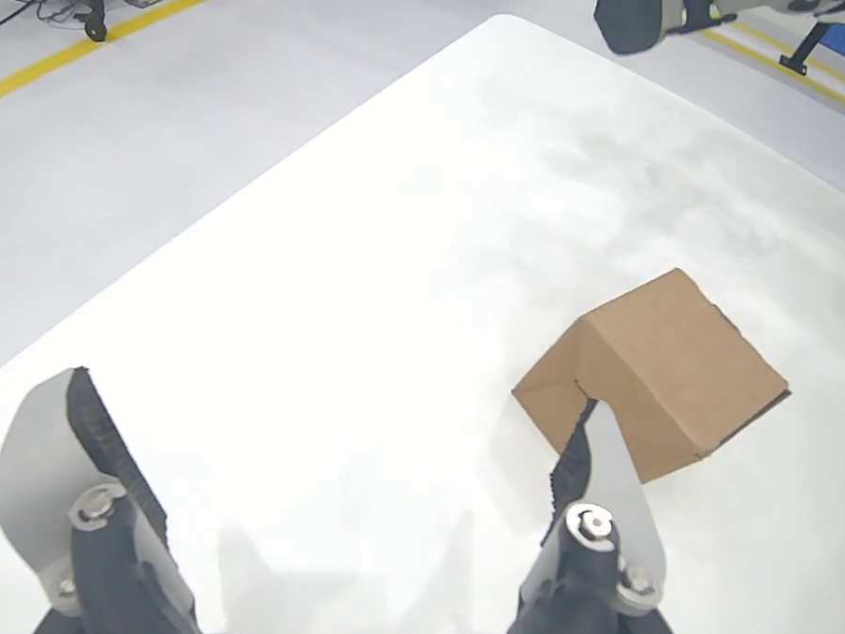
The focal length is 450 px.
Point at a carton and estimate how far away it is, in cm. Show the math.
Pixel: (658, 373)
Edge pixels: (590, 311), (702, 458)
Size in the image = √((702 - 590)² + (458 - 311)²) = 185 px
Actual size ≈ 8.1 cm
Distance = focal length × actual size / size in the image = 450 × 8.1 / 185 = 19.7 cm
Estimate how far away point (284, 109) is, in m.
1.43
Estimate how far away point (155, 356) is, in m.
0.26
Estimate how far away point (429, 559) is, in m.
0.23
